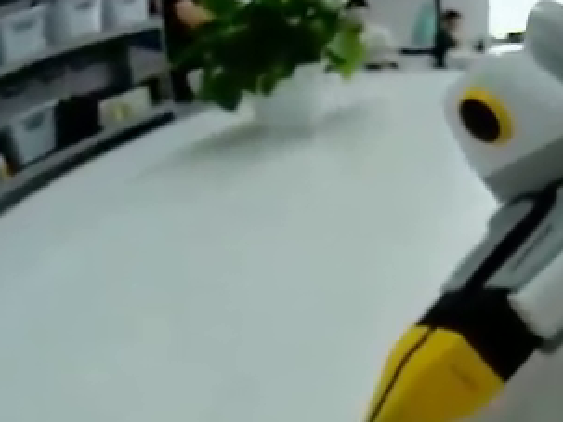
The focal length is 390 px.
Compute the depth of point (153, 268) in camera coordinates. It's 36.7 cm away.
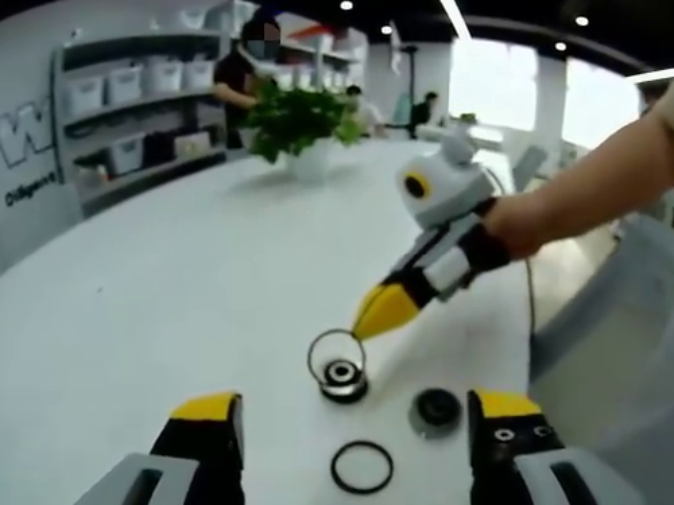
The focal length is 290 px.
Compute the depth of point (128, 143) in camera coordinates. It's 161.6 cm away.
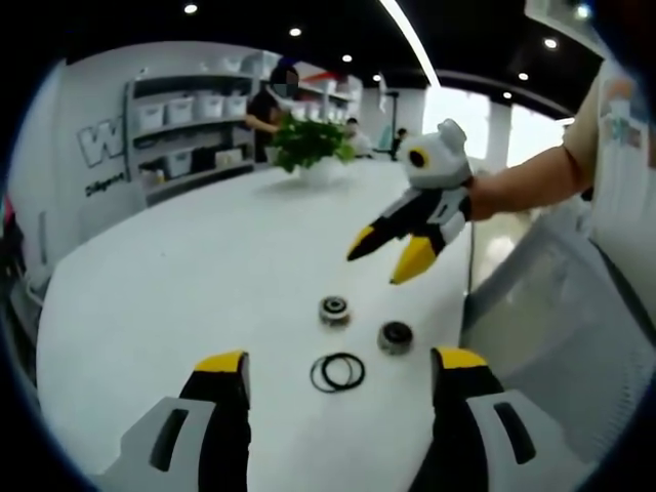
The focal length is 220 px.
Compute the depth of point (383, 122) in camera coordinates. It's 446.6 cm away.
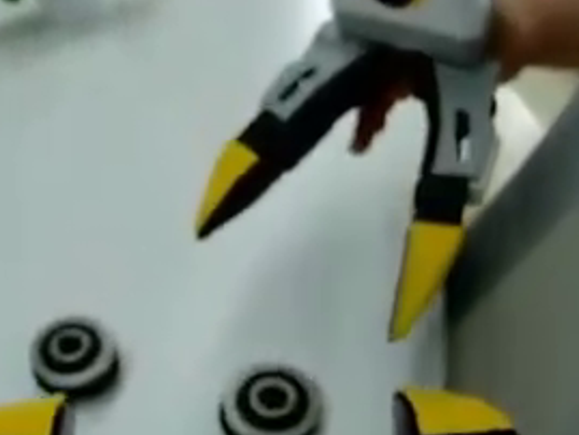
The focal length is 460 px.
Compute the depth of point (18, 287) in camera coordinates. It's 23.7 cm away.
